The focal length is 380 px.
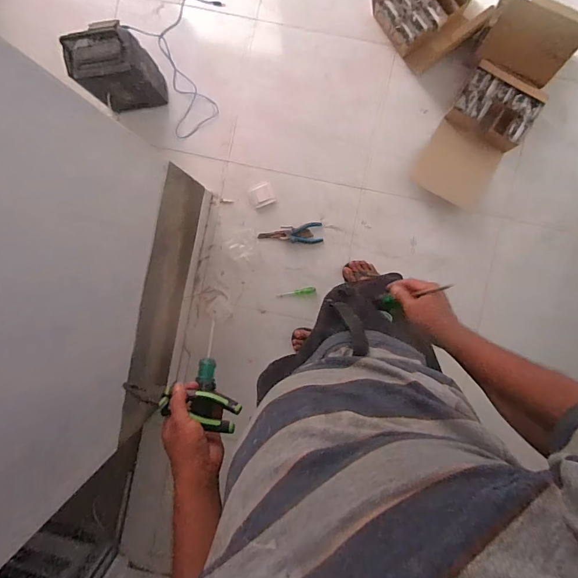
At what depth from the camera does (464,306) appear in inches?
53.45

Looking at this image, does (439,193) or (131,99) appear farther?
(439,193)

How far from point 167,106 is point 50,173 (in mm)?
855

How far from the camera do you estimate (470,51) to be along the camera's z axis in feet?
3.928

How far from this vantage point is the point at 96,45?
3.437 ft

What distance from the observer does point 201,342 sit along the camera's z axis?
4.584 feet

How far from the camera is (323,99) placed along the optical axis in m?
1.353

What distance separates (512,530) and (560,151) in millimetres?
1416

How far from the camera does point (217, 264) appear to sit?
134.0cm

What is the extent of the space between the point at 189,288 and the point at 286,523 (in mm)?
1183

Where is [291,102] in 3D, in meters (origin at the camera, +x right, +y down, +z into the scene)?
(0.009, -0.674, 1.351)

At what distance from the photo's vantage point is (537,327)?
4.406ft

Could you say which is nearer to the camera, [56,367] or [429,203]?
[56,367]

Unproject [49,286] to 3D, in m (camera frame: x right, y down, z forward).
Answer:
(-0.419, -0.005, 0.662)

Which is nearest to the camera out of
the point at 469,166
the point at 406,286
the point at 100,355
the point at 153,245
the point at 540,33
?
the point at 406,286

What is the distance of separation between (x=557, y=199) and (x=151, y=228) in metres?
1.293

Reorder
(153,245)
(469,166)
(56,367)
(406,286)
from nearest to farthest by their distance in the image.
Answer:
1. (406,286)
2. (56,367)
3. (153,245)
4. (469,166)

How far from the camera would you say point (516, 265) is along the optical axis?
133.5cm

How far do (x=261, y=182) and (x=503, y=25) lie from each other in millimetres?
881

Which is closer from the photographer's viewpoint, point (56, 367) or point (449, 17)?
point (56, 367)

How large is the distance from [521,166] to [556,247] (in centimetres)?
30.4

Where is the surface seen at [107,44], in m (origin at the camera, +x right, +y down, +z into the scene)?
(-0.510, -0.689, 1.049)

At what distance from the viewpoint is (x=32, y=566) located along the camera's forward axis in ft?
3.961
